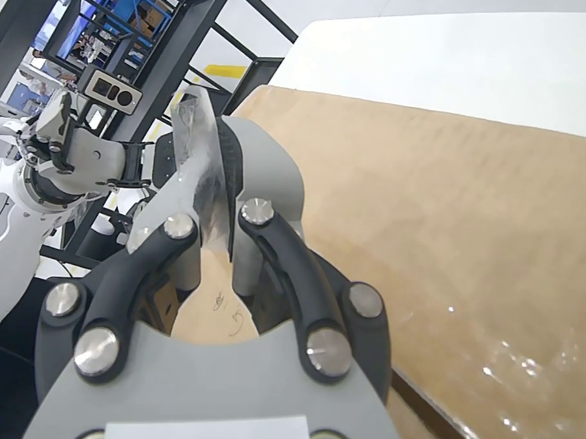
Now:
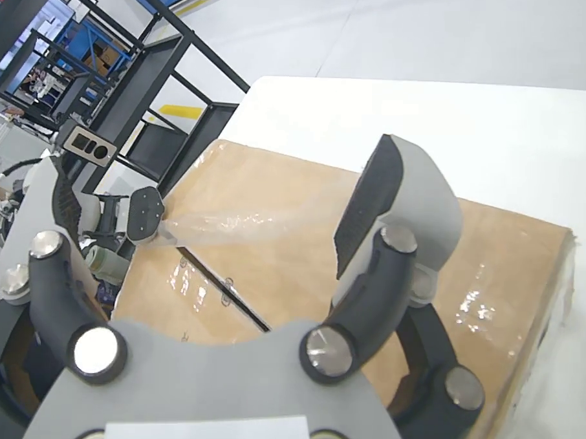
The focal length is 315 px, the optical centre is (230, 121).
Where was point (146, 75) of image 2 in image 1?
[187, 29]
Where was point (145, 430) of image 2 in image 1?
on the gripper
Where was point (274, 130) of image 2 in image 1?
[326, 78]
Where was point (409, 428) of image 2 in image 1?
on the gripper
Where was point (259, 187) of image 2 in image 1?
[310, 134]
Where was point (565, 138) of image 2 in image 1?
out of view
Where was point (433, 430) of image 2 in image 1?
on the gripper
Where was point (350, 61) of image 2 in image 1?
[413, 7]
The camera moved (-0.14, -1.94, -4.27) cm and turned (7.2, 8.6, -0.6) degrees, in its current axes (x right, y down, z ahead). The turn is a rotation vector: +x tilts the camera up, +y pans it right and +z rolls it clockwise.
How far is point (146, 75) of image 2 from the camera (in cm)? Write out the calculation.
Match in image 1: (187, 29)
Lens distortion: small
Without the rotation = (187, 29) rotated by (-7.2, -8.6, 0.6) degrees = (140, 68)
Shift in y = 68 - 75 = -7 px, too small to triangulate
Depth ~ 86.1 cm
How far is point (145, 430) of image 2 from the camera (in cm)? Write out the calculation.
Match in image 1: it moves with the camera, so can't triangulate
Depth ~ 4.9 cm
